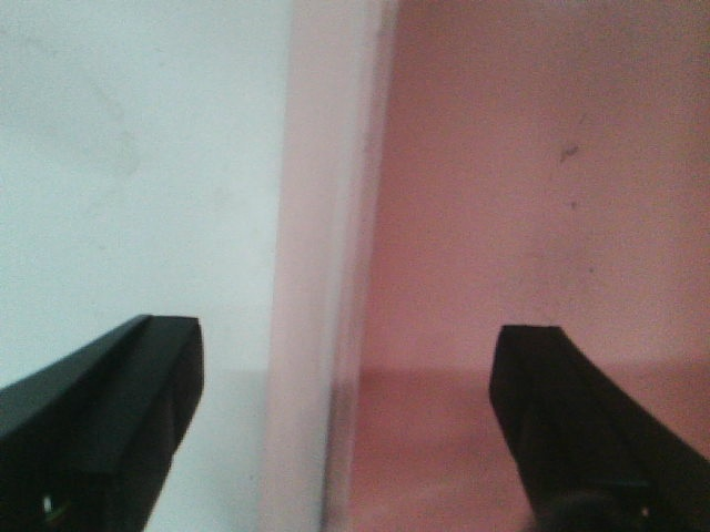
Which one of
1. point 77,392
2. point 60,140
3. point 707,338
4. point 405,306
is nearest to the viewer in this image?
point 77,392

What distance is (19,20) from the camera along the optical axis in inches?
5.67

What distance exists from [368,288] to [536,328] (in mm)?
78

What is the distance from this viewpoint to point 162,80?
16.2 cm

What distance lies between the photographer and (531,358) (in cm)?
10.4

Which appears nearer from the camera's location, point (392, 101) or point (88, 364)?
point (88, 364)

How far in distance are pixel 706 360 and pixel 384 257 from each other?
0.525 ft

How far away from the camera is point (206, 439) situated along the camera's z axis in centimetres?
18.3

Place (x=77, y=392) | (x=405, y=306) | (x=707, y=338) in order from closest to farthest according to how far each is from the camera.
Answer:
(x=77, y=392), (x=405, y=306), (x=707, y=338)

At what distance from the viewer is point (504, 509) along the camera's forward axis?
216mm

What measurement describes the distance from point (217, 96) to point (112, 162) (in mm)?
37

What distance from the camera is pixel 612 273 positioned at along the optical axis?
0.715ft

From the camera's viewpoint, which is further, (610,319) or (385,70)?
(610,319)

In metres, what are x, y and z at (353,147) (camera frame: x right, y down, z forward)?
(0.004, -0.030, 0.178)

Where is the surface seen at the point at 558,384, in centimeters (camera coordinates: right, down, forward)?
(3.8, 2.5, 9.6)

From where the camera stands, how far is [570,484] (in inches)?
2.96

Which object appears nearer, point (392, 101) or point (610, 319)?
point (392, 101)

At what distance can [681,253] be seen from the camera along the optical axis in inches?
8.86

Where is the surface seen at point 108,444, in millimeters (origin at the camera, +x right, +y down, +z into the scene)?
(-33, 29, 77)

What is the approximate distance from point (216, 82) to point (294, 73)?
0.02 m

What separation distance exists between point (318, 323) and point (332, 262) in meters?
0.02

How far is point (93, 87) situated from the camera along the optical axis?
0.16m
